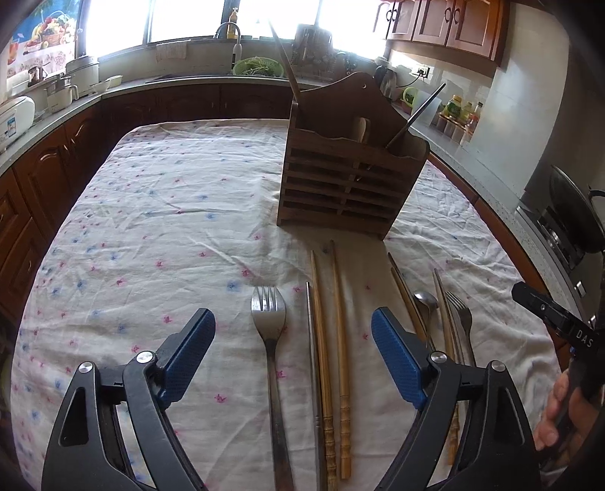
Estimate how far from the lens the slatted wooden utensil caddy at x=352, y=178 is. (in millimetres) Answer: Its depth is about 227 mm.
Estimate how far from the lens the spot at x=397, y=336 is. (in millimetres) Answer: Its depth is about 85 mm.
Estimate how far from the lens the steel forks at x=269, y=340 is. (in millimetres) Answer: Its depth is about 171 mm.
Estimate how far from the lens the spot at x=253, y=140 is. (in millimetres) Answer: Its depth is about 428 mm.
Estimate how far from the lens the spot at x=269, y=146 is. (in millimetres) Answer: Its depth is about 421 mm.
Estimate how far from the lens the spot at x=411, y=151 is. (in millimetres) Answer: Its depth is about 223 mm.
